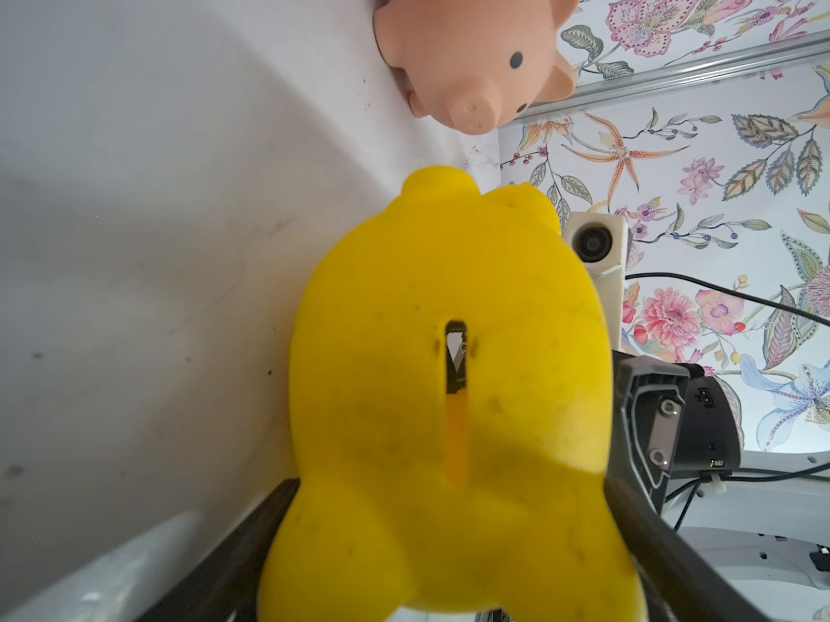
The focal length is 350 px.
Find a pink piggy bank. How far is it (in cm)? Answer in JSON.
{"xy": [476, 53], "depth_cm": 18.1}
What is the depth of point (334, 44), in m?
0.153
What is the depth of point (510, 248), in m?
0.082
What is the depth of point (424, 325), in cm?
7.7
